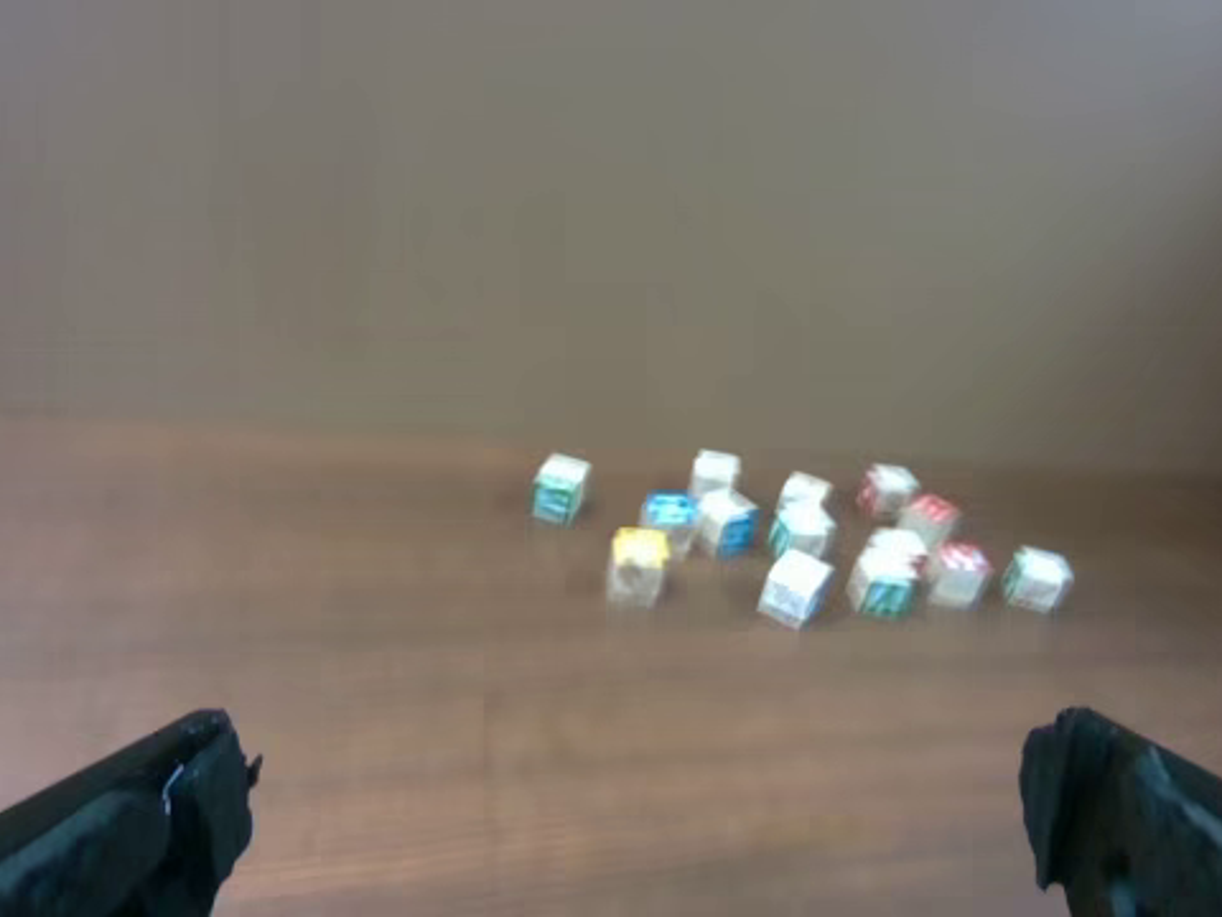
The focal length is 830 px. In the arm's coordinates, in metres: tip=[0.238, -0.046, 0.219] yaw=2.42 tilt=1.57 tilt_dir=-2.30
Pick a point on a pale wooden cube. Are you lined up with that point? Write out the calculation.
Pale wooden cube: pixel (795, 582)
Where the gripper would land if lowered straight down: below the image
Gap right in the image ~ 0.133 m
Gap up in the image ~ 0.356 m
Image right, in the arm's axes = (cos(yaw), sin(yaw)) = (cos(2.42), sin(2.42)) = (-0.751, 0.661)
Image up, in the arm's axes = (-sin(yaw), cos(yaw)) = (-0.661, -0.751)
Move = gap right * image right + gap up * image up = 0.133 * (-0.751, 0.661) + 0.356 * (-0.661, -0.751) = (-0.335, -0.179) m
Goal = tip + move = (0.238, -0.046) + (-0.335, -0.179) = (-0.097, -0.225) m
Length of the move = sqrt((-0.335)**2 + (-0.179)**2) = 0.380 m
Lined up (within 0.02 m)? 0.380 >= 0.02, so no
